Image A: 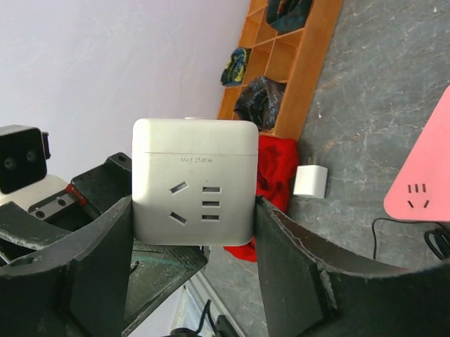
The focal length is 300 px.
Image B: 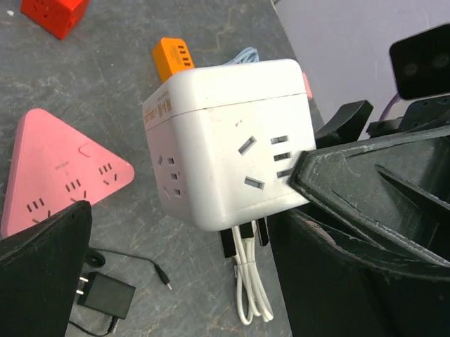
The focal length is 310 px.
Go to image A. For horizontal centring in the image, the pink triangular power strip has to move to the left.
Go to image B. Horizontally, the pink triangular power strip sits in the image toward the left.
